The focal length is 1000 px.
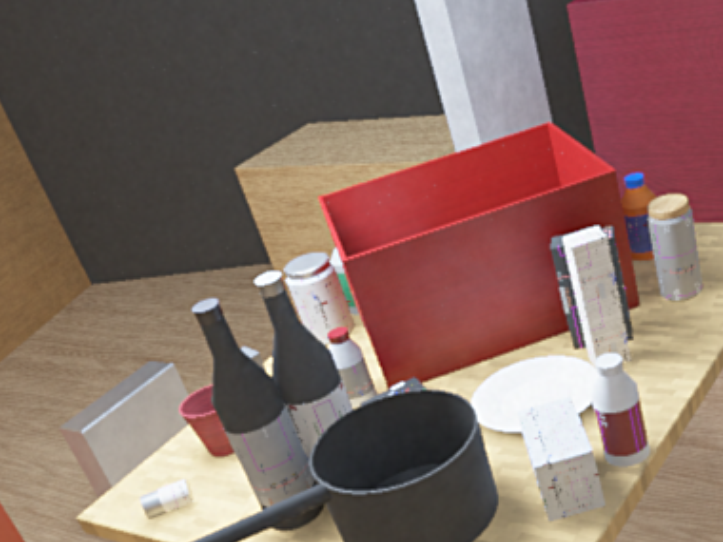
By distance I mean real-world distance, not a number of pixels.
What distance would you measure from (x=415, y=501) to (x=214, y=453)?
0.475 m

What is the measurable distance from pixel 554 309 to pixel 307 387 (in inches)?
17.41

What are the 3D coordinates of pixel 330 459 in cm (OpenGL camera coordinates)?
(-3.9, -22.5, -120.4)

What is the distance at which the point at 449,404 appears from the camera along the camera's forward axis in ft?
3.954

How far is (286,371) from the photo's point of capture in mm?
1194

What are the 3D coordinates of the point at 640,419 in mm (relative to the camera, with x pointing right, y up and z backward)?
(321, -170, -1127)

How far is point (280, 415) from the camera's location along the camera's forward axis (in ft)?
3.934

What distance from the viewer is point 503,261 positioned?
142.0cm

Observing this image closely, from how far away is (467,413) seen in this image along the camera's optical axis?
1180 mm

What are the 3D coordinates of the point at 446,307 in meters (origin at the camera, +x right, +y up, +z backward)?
(0.119, -0.051, -1.432)

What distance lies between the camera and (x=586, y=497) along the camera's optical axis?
3.560ft

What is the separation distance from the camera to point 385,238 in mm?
1699

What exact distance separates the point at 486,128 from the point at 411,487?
1919mm

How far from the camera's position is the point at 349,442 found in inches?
48.42

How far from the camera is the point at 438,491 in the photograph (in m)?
1.065
